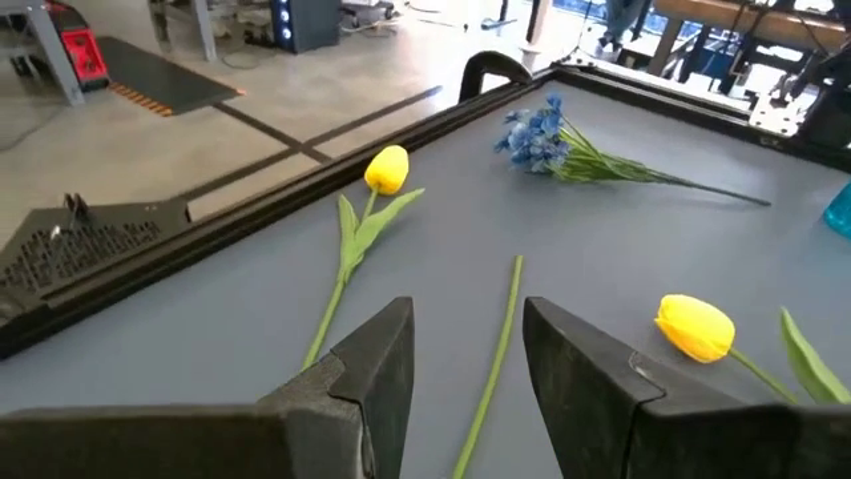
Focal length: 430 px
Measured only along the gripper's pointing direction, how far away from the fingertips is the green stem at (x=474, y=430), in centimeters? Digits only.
8.4
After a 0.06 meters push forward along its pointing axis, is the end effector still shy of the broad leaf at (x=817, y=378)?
yes
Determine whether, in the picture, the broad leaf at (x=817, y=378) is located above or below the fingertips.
below
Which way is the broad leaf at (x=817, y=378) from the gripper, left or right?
right
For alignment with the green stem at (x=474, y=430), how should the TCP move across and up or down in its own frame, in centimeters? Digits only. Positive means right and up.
[+1.3, -11.5]
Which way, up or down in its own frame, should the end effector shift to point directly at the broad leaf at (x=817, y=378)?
down
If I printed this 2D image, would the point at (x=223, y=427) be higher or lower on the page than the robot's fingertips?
lower
